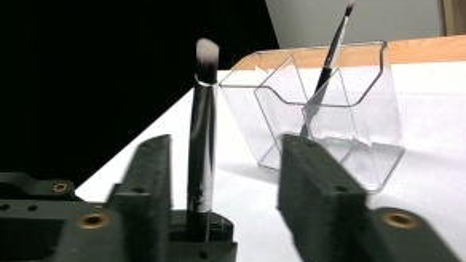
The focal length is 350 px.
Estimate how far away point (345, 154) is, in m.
0.263
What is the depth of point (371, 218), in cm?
6.8
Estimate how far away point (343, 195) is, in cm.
6.9
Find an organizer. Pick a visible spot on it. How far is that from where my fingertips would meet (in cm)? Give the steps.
Where the fingertips would meet: pixel (224, 161), depth ≈ 11.2 cm
Organizer: pixel (345, 115), depth ≈ 23.7 cm
Ahead = object depth - fingertip depth = 23.7 - 11.2 = 12.5 cm
Right of the fingertips ≈ 9.3 cm
Down from the fingertips ≈ -2.4 cm
Straight-line distance = sqrt(ahead^2 + right^2 + down^2) = sqrt(12.5^2 + 9.3^2 + (-2.4)^2) = 15.8 cm
